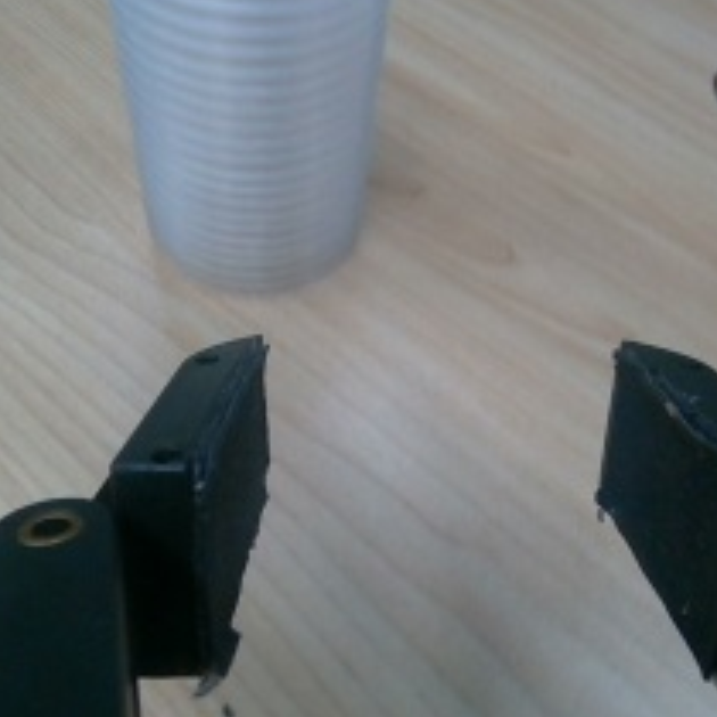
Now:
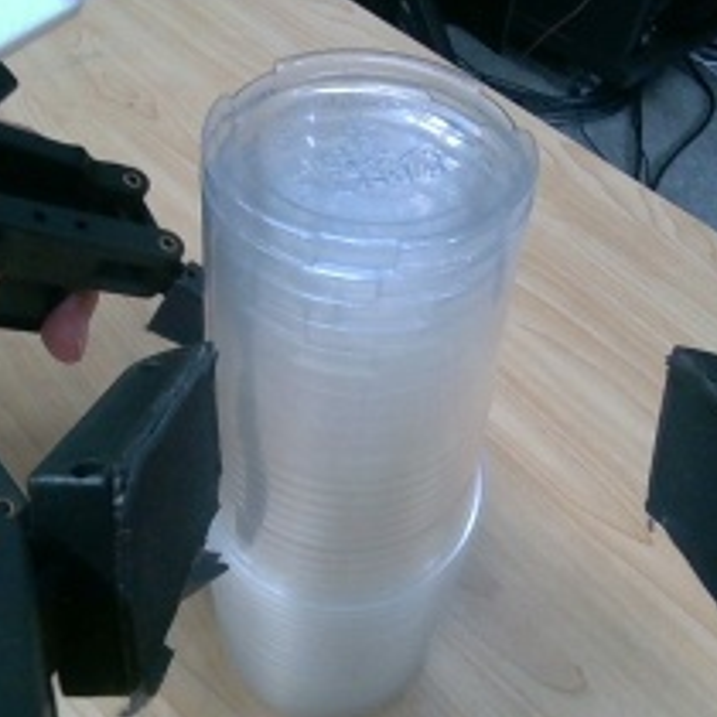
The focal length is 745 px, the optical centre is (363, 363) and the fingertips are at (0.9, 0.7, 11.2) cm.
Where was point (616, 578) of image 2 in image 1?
[537, 179]
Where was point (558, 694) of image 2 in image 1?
[490, 264]
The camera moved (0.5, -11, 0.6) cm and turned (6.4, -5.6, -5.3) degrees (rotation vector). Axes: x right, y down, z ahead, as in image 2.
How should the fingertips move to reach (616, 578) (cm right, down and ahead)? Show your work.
In image 1: (537, 179)
Lens distortion: small
Without the rotation = (537, 179) rotated by (-6.4, 5.6, 5.3) degrees = (624, 281)
Parallax in y = 281 − 578 = -297 px
Pixels from centre = 281 − 363 = -82 px
Depth = (focal length × move down − pixels from centre × move ahead) / parallax = (745 × (-11) − (-82) × 0.6) / (-297) = (-8195 − (-49.2)) / (-297) = -8145.8 / (-297) = 27.4 cm
Right of the camera = (x − centre x) × depth / focal length = (616 − 363) × 27.4 / 745 = 9.3 cm
Down from the camera = (y − centre y) × depth / focal length = (578 − 363) × 27.4 / 745 = 7.9 cm
Offset = (right, down, depth) − fingertips = (9.3, 7.9, 27.4) − (0.9, 0.7, 11.2) = (8.4, 7.2, 16.2) cm
If I closed now, would that point be between the fingertips? no
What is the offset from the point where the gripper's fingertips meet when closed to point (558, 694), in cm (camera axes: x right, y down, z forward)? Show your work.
In image 1: (490, 264)
Lens distortion: small
Without the rotation = (490, 264) rotated by (-6.4, 5.6, 5.3) degrees = (570, 362)
Parallax in y = 362 − 694 = -332 px
Pixels from centre = 362 − 363 = -1 px
Depth = (focal length × move down − pixels from centre × move ahead) / parallax = (745 × (-11) − (-1) × 0.6) / (-332) = (-8195 − (-0.6)) / (-332) = -8194.4 / (-332) = 24.7 cm
Right of the camera = (x − centre x) × depth / focal length = (558 − 363) × 24.7 / 745 = 6.5 cm
Down from the camera = (y − centre y) × depth / focal length = (694 − 363) × 24.7 / 745 = 11.0 cm
Offset = (right, down, depth) − fingertips = (6.5, 11.0, 24.7) − (0.9, 0.7, 11.2) = (5.6, 10.3, 13.5) cm
If I closed now, would that point be between the fingertips? no
